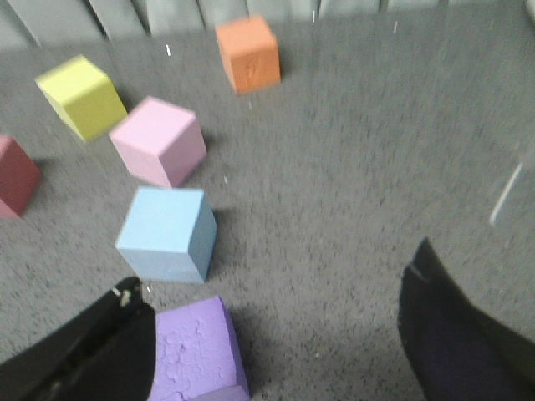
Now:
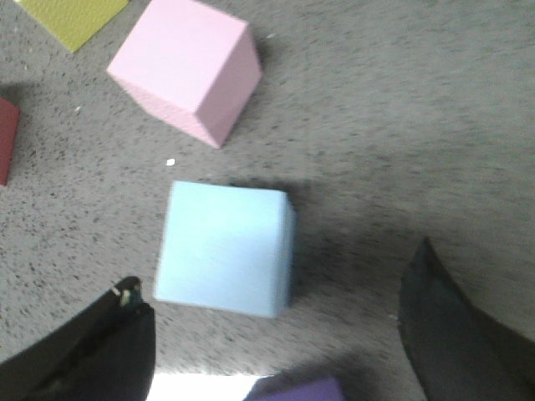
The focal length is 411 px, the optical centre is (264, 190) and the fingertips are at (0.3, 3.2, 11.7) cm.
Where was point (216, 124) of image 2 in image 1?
[172, 171]
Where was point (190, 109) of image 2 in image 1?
[156, 153]
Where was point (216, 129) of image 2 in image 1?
[172, 176]
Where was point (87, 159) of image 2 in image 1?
[82, 201]
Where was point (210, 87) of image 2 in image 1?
[169, 143]
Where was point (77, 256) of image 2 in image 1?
[64, 258]
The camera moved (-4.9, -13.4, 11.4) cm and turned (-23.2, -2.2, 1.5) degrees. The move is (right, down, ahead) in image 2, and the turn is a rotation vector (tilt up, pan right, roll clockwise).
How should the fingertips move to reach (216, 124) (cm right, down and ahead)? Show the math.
Same point in image 1: (172, 171)
Lens distortion: small
Corrected for the turn = (172, 171) rotated by (23.2, 2.2, -1.5) degrees = (177, -6)
Parallax in y = -6 − 124 = -130 px
Pixels from centre = -6 − 190 = -196 px
Depth = (focal length × move down − pixels from centre × move ahead) ÷ parallax = (411 × (-13.4) − (-196) × 11.4) ÷ (-130) = (-5507.4 − (-2234.4)) ÷ (-130) = -3273 ÷ (-130) = 25.2 cm
Right of the camera = (x − centre x) × depth ÷ focal length = (216 − 264) × 25.2 ÷ 411 = -2.9 cm
Down from the camera = (y − centre y) × depth ÷ focal length = (124 − 190) × 25.2 ÷ 411 = -4.0 cm
From the fingertips = (right, down, depth) − fingertips = (-2.9, -4.0, 25.2) − (0.3, 3.2, 11.7) = (-3.2, -7.2, 13.5) cm
Would closing now pinch that exact spot? no
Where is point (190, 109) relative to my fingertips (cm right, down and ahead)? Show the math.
Same point in image 1: (156, 153)
Lens distortion: small
Corrected for the turn = (156, 153) rotated by (23.2, 2.2, -1.5) degrees = (157, -27)
Parallax in y = -27 − 109 = -136 px
Pixels from centre = -27 − 190 = -217 px
Depth = (focal length × move down − pixels from centre × move ahead) ÷ parallax = (411 × (-13.4) − (-217) × 11.4) ÷ (-136) = (-5507.4 − (-2473.8)) ÷ (-136) = -3033.6 ÷ (-136) = 22.3 cm
Right of the camera = (x − centre x) × depth ÷ focal length = (190 − 264) × 22.3 ÷ 411 = -4.0 cm
Down from the camera = (y − centre y) × depth ÷ focal length = (109 − 190) × 22.3 ÷ 411 = -4.4 cm
From the fingertips = (right, down, depth) − fingertips = (-4.0, -4.4, 22.3) − (0.3, 3.2, 11.7) = (-4.3, -7.6, 10.6) cm
Would closing now pinch that exact spot? no
